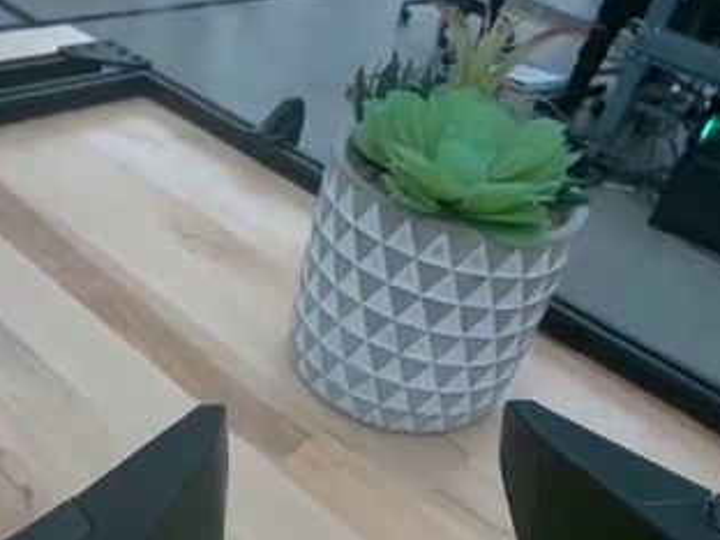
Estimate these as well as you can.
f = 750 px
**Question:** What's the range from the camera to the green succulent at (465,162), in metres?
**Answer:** 0.34

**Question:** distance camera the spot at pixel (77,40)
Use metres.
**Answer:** 0.73

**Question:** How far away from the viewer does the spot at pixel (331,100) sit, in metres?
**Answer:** 3.14

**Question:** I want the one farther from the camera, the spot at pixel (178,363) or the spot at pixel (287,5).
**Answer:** spot at pixel (287,5)

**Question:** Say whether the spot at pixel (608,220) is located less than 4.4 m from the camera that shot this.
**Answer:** Yes.

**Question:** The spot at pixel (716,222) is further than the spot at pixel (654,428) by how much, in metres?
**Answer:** 2.25

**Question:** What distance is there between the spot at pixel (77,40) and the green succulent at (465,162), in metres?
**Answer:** 0.54

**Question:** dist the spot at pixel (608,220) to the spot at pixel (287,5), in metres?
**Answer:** 2.24

